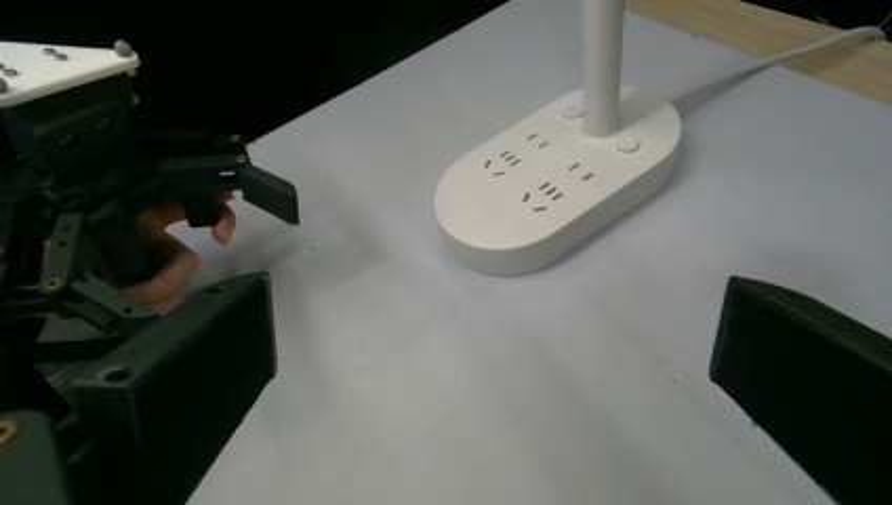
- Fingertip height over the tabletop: 15.4 centimetres
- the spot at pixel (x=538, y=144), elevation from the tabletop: 3.0 centimetres
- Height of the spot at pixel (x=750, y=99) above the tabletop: 0.0 centimetres
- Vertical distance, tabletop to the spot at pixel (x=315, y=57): 2.0 centimetres
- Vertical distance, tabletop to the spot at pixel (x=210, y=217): 7.6 centimetres
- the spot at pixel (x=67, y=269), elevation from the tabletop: 13.1 centimetres
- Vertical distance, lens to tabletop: 24.6 centimetres
